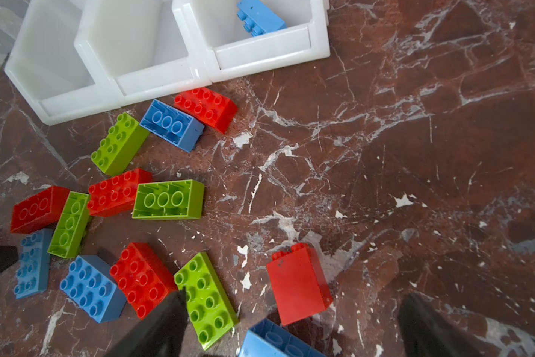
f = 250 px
In the wrist camera's frame, what's the left/right, up/down and forward/back translation from the red lego located at x=299, y=286 to the blue lego located at x=262, y=21? Use cm. Count right and up and forward as positive. [-3.4, 20.6, 7.7]
Is the direct distance between the blue studded plastic brick located at x=89, y=284 and the gripper's fingertips over 10 centimetres? Answer yes or no. Yes
